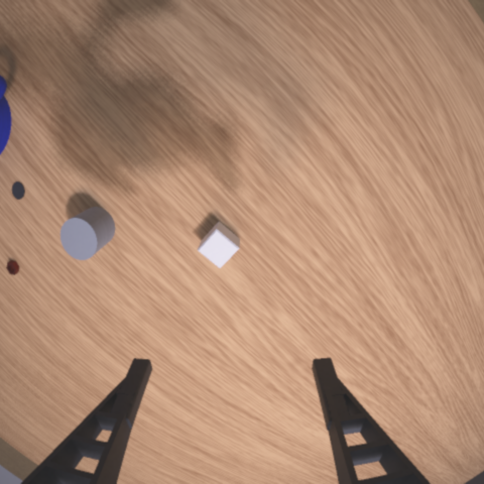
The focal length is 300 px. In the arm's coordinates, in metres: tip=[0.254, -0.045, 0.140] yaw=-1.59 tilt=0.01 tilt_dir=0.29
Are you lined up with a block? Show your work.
Block: pixel (219, 245)
Spot straight below the gripper: (238, 249)
Offset right in the image ≈ -0.015 m
Offset up in the image ≈ 0.015 m
Image right, in the arm's axes = (cos(yaw), sin(yaw)) = (cos(-1.59), sin(-1.59)) = (-0.019, -1.000)
Image up, in the arm's axes = (-sin(yaw), cos(yaw)) = (1.000, -0.019)
Move = offset right × image right + offset up × image up = -0.015 × (-0.019, -1.000) + 0.015 × (1.000, -0.019) = (0.015, 0.015) m
Target = tip + move = (0.254, -0.045) + (0.015, 0.015) = (0.269, -0.030) m
Length of the move = √(0.015² + 0.015²) = 0.021 m
Lined up (within 0.02 m)? 0.021 ≥ 0.02, so no
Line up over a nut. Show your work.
Nut: pixel (12, 267)
Spot straight below the gripper: (238, 249)
Offset right in the image ≈ -0.288 m
Offset up in the image ≈ -0.020 m
Image right, in the arm's axes = (cos(yaw), sin(yaw)) = (cos(-1.59), sin(-1.59)) = (-0.019, -1.000)
Image up, in the arm's axes = (-sin(yaw), cos(yaw)) = (1.000, -0.019)
Move = offset right × image right + offset up × image up = -0.288 × (-0.019, -1.000) + (-0.020) × (1.000, -0.019) = (-0.015, 0.288) m
Target = tip + move = (0.254, -0.045) + (-0.015, 0.288) = (0.239, 0.243) m
Length of the move = √((-0.015)² + 0.288²) = 0.288 m
Lined up to begin with (within 0.02 m)? 0.288 ≥ 0.02, so no
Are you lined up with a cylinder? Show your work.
Cylinder: pixel (87, 233)
Spot straight below the gripper: (238, 249)
Offset right in the image ≈ -0.133 m
Offset up in the image ≈ 0.034 m
Image right, in the arm's axes = (cos(yaw), sin(yaw)) = (cos(-1.59), sin(-1.59)) = (-0.019, -1.000)
Image up, in the arm's axes = (-sin(yaw), cos(yaw)) = (1.000, -0.019)
Move = offset right × image right + offset up × image up = -0.133 × (-0.019, -1.000) + 0.034 × (1.000, -0.019) = (0.037, 0.132) m
Target = tip + move = (0.254, -0.045) + (0.037, 0.132) = (0.291, 0.087) m
Length of the move = √(0.037² + 0.132²) = 0.137 m
Lined up (within 0.02 m)? 0.137 ≥ 0.02, so no
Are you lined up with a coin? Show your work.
Coin: pixel (18, 190)
Spot straight below the gripper: (238, 249)
Offset right in the image ≈ -0.246 m
Offset up in the image ≈ 0.076 m
Image right, in the arm's axes = (cos(yaw), sin(yaw)) = (cos(-1.59), sin(-1.59)) = (-0.019, -1.000)
Image up, in the arm's axes = (-sin(yaw), cos(yaw)) = (1.000, -0.019)
Move = offset right × image right + offset up × image up = -0.246 × (-0.019, -1.000) + 0.076 × (1.000, -0.019) = (0.081, 0.245) m
Target = tip + move = (0.254, -0.045) + (0.081, 0.245) = (0.335, 0.200) m
Length of the move = √(0.081² + 0.245²) = 0.258 m
Lined up (within 0.02 m)? 0.258 ≥ 0.02, so no
